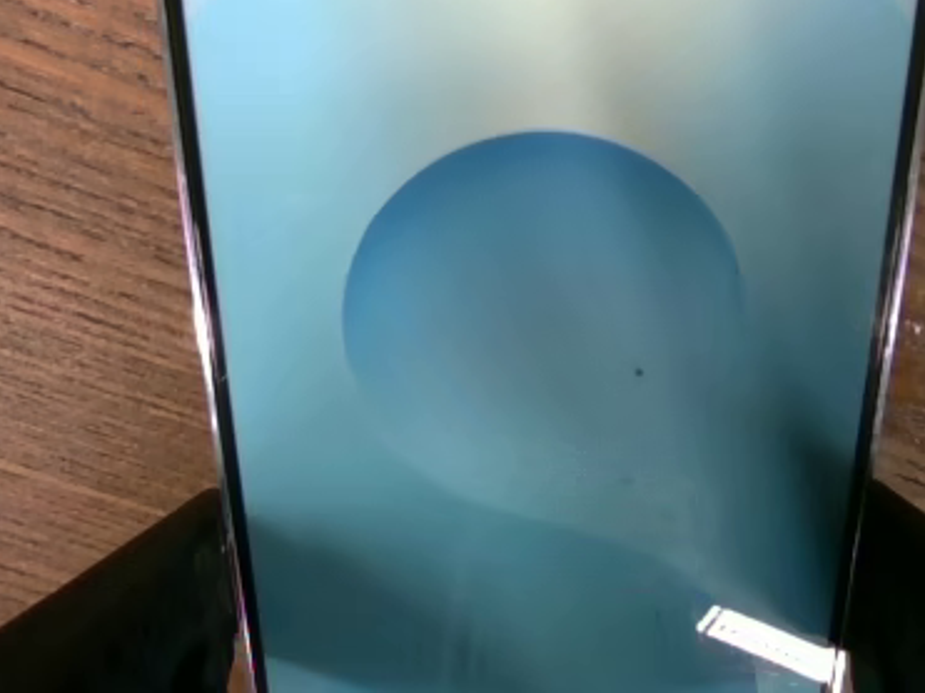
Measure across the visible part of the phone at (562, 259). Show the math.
Physical size: about 6.5 cm
Edges: (190, 259), (903, 259)
Apparent size = 903 - 190 = 713 px
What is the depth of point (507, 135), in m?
0.069
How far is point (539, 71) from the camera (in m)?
0.067
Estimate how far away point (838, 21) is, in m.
0.066
